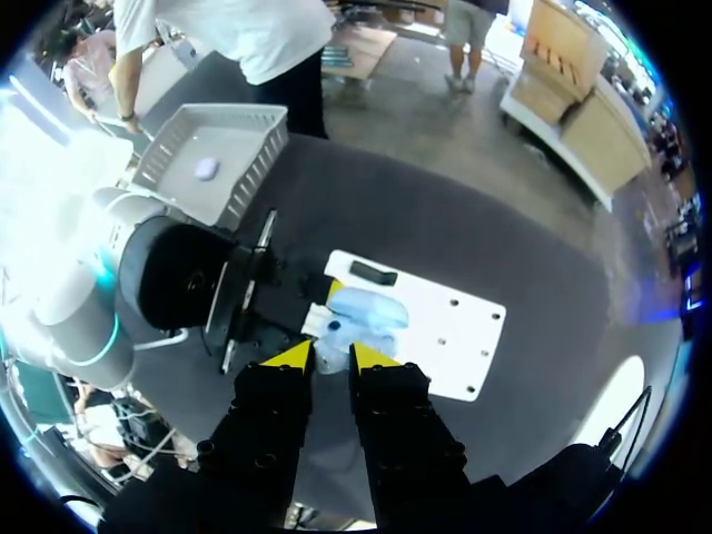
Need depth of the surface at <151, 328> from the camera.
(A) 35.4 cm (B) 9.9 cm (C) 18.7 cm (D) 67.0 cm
(A) 35.4 cm

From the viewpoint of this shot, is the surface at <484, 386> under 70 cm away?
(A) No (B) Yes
(B) Yes

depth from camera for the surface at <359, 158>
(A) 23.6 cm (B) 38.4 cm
(B) 38.4 cm

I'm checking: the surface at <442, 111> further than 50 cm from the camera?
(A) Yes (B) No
(A) Yes

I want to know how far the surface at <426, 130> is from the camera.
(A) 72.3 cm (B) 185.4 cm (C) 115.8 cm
(C) 115.8 cm

